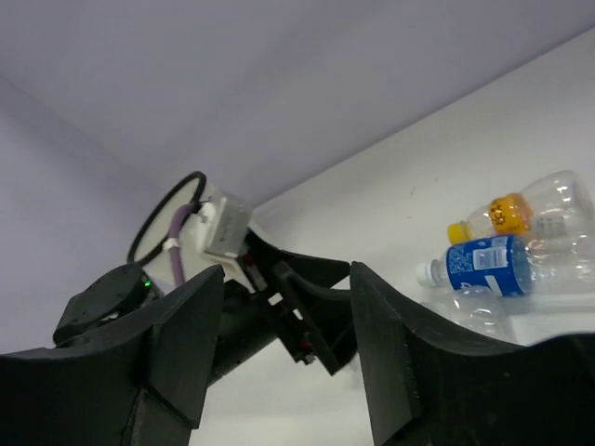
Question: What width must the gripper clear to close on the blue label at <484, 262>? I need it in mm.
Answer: Maybe 49 millimeters.

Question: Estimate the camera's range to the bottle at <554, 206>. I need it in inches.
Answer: The bottle at <554, 206> sits about 14.3 inches away.

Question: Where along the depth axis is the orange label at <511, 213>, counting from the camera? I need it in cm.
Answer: It's 38.7 centimeters away.

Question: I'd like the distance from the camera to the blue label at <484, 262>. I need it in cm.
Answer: Roughly 36.8 centimeters from the viewpoint.

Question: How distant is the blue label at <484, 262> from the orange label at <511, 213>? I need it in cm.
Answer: It's about 6.6 centimeters.

